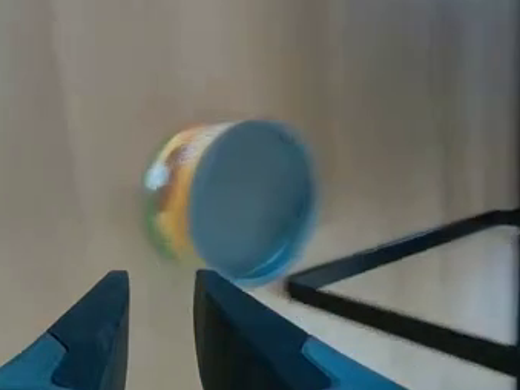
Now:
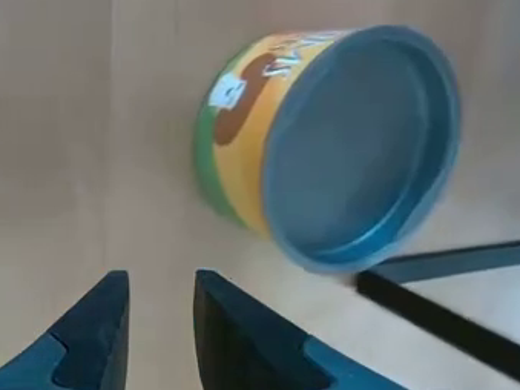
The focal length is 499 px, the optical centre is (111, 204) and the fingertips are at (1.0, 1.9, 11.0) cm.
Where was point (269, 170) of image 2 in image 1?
[192, 225]
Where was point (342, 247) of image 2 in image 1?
[259, 267]
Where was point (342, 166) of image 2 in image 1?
[245, 214]
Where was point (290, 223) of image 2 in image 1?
[217, 255]
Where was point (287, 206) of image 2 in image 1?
[213, 245]
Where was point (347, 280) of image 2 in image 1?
[278, 290]
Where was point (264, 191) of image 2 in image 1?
[193, 237]
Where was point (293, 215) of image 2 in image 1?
[218, 250]
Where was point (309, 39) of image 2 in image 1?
[206, 134]
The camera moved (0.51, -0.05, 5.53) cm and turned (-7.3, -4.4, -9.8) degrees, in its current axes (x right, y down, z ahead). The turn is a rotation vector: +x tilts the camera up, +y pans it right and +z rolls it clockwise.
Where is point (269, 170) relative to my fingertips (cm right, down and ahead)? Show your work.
Match in image 1: (192, 225)
Lens distortion: small
Corrected for the turn = (192, 225) rotated by (7.3, 4.4, 9.8) degrees = (232, 178)
Disparity in x = 232 - 269 = -37 px
Pixels from centre = 232 - 111 = 121 px
Depth = (focal length * move right - pixels from centre * move ahead) / disparity = (499 * 0.51 - 121 * 5.53) / (-37) = (254.49 - 669.13) / (-37) = -414.64 / (-37) = 11.2 cm
Right of the camera = (x - centre x) * depth / focal length = (269 - 111) * 11.2 / 499 = 3.5 cm
Down from the camera = (y - centre y) * depth / focal length = (170 - 204) * 11.2 / 499 = -0.8 cm
From the fingertips = (right, down, depth) - fingertips = (3.5, -0.8, 11.2) - (1.0, 1.9, 11.0) = (2.5, -2.7, 0.2) cm
Would closing now pinch that exact spot? no
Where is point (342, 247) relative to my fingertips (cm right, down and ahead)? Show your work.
Match in image 1: (259, 267)
Lens distortion: small
Corrected for the turn = (259, 267) rotated by (7.3, 4.4, 9.8) degrees = (292, 232)
Disparity in x = 292 - 342 = -50 px
Pixels from centre = 292 - 111 = 181 px
Depth = (focal length * move right - pixels from centre * move ahead) / disparity = (499 * 0.51 - 181 * 5.53) / (-50) = (254.49 - 1000.93) / (-50) = -746.44 / (-50) = 14.9 cm
Right of the camera = (x - centre x) * depth / focal length = (342 - 111) * 14.9 / 499 = 6.9 cm
Down from the camera = (y - centre y) * depth / focal length = (247 - 204) * 14.9 / 499 = 1.3 cm
From the fingertips = (right, down, depth) - fingertips = (6.9, 1.3, 14.9) - (1.0, 1.9, 11.0) = (5.9, -0.6, 3.9) cm
Would closing now pinch that exact spot? no
